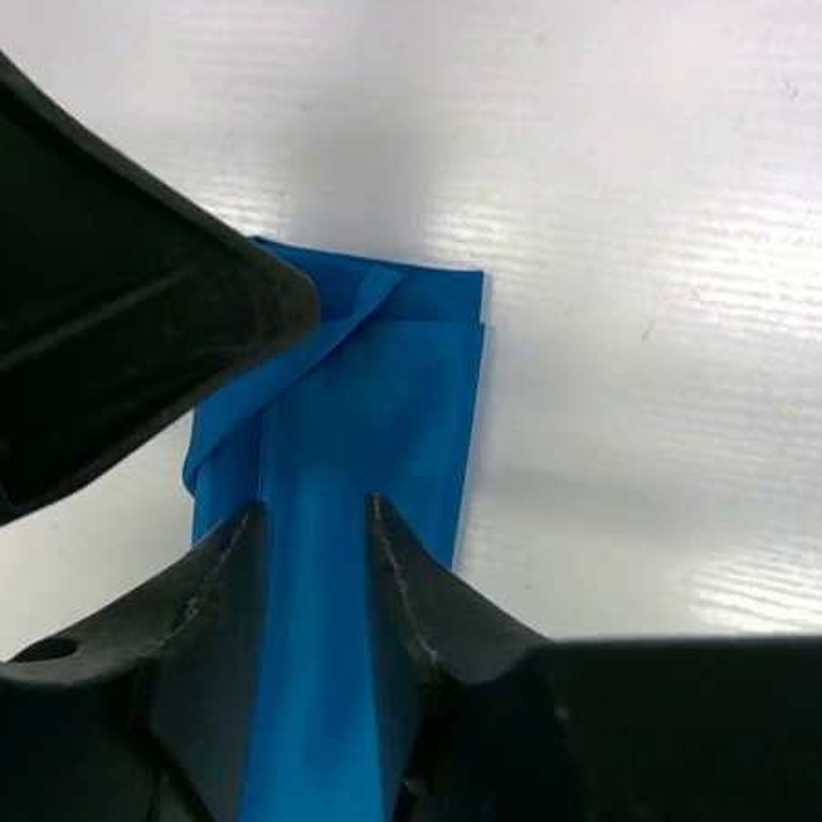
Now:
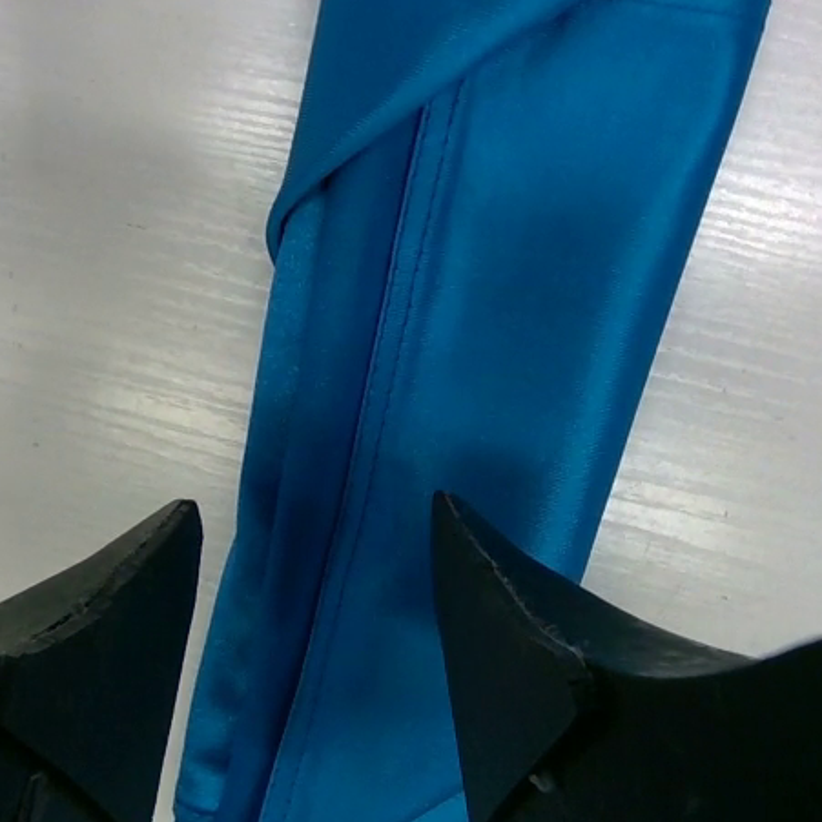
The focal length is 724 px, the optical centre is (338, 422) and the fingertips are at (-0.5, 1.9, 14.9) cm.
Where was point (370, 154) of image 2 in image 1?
[234, 432]
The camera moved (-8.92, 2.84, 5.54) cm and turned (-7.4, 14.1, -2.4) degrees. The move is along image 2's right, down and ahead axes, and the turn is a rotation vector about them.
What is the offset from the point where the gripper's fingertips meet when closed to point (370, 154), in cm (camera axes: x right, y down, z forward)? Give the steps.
In image 1: (234, 432)
Lens distortion: small
Without the rotation = (234, 432) rotated by (7.4, -14.1, 2.4) degrees = (41, 326)
Shift in x = 41 - 370 = -329 px
Pixels from centre = 41 - 338 = -297 px
Depth = (focal length * move right - pixels from centre * move ahead) / shift = (724 * (-8.92) - (-297) * 5.54) / (-329) = (-6458.08 - (-1645.38)) / (-329) = -4812.7 / (-329) = 14.6 cm
Right of the camera = (x - centre x) * depth / focal length = (370 - 338) * 14.6 / 724 = 0.6 cm
Down from the camera = (y - centre y) * depth / focal length = (154 - 422) * 14.6 / 724 = -5.4 cm
From the fingertips = (right, down, depth) - fingertips = (0.6, -5.4, 14.6) - (-0.5, 1.9, 14.9) = (1.1, -7.3, -0.3) cm
Between the fingers? no
